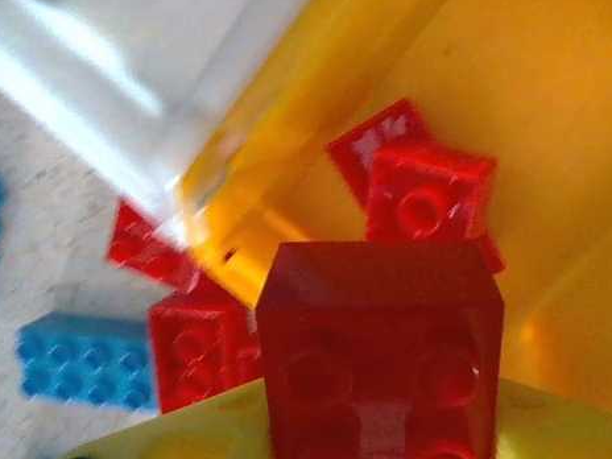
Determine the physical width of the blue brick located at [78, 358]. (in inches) Roughly 1.4 in
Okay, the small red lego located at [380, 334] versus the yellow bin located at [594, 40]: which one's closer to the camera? The small red lego
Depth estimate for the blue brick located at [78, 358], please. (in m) Roughly 0.210 m
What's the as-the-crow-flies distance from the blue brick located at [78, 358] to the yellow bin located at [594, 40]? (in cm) Roughly 23.1 cm
